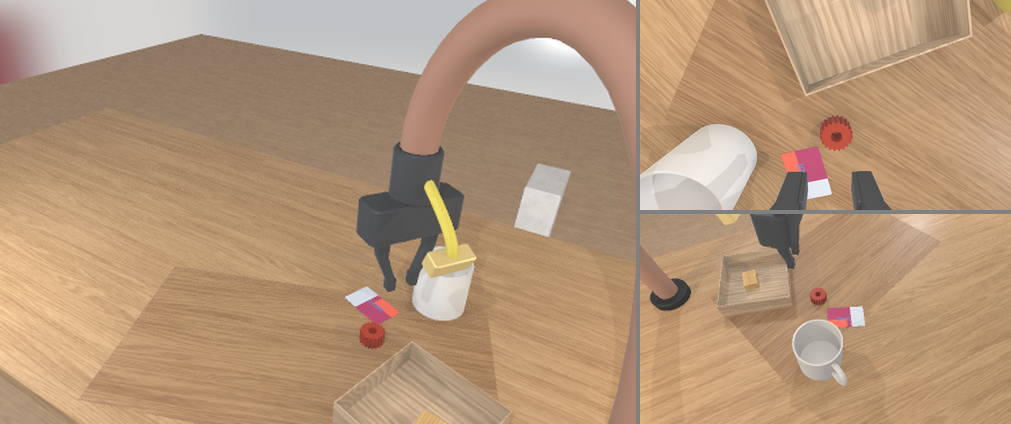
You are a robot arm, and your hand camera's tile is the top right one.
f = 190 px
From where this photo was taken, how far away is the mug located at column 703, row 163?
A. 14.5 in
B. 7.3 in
B. 7.3 in
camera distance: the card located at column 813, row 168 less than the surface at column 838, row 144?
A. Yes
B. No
B. No
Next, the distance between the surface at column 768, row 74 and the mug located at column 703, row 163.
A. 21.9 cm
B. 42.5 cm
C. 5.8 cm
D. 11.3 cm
D. 11.3 cm
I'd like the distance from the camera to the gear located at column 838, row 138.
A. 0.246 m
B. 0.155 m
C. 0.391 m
A. 0.246 m
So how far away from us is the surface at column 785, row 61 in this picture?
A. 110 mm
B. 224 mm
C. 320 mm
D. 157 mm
B. 224 mm
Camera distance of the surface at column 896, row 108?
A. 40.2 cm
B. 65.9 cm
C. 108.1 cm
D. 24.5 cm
D. 24.5 cm
